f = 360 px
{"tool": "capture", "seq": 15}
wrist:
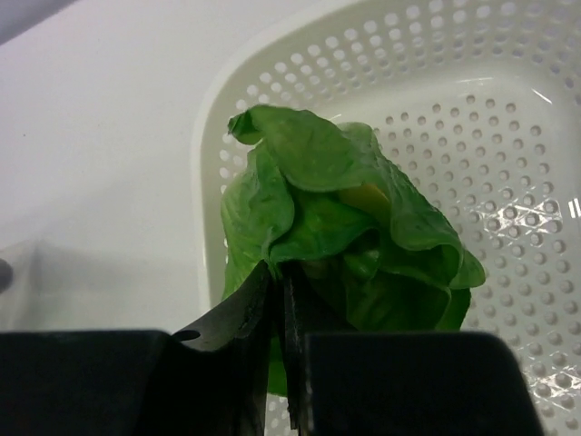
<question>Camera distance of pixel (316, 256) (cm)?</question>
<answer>12.0 cm.</answer>
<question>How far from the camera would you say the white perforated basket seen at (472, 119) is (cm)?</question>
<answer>24.1 cm.</answer>
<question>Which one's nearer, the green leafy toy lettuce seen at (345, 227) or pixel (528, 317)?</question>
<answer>The green leafy toy lettuce seen at (345, 227).</answer>
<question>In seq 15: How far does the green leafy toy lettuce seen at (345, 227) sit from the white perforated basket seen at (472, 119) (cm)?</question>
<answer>17.1 cm.</answer>
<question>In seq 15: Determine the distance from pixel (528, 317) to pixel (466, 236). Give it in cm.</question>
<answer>6.1 cm.</answer>
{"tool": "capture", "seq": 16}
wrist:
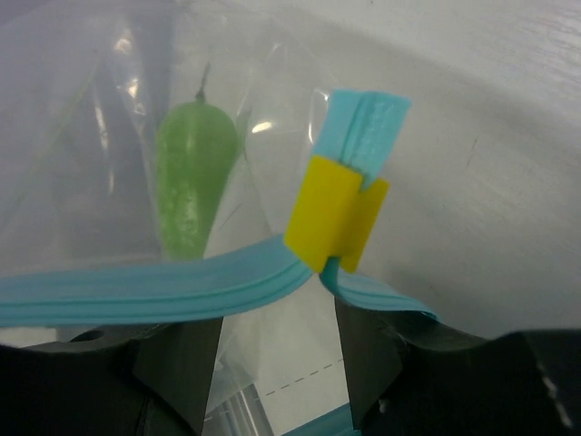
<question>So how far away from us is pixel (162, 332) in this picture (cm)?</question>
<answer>7.6 cm.</answer>
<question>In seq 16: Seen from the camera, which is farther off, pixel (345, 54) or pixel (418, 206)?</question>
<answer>Pixel (345, 54).</answer>
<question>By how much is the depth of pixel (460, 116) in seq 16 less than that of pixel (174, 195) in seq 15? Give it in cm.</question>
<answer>22.8 cm.</answer>
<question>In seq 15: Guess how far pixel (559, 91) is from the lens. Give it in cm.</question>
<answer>21.4 cm.</answer>
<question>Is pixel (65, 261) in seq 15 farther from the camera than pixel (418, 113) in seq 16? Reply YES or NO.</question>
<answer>YES.</answer>
